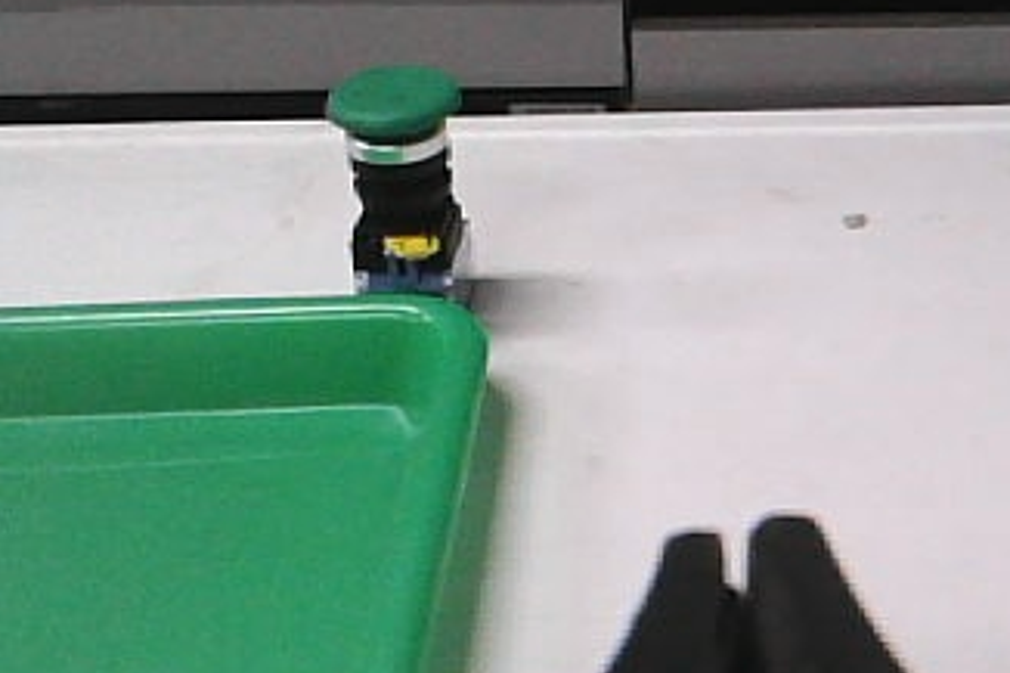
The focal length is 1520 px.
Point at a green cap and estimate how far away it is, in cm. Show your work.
Position in the image: (401, 103)
Edges: (329, 103), (460, 103)
Size in pixels = 460 - 329 = 131 px
Actual size ≈ 3.6 cm
Depth = focal length × actual size / size in pixels = 1520 × 3.6 / 131 = 41.8 cm
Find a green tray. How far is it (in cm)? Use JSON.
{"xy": [97, 569], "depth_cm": 37.3}
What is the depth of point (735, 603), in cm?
9.9
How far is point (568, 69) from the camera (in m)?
0.604
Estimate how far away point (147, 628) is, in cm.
35.5
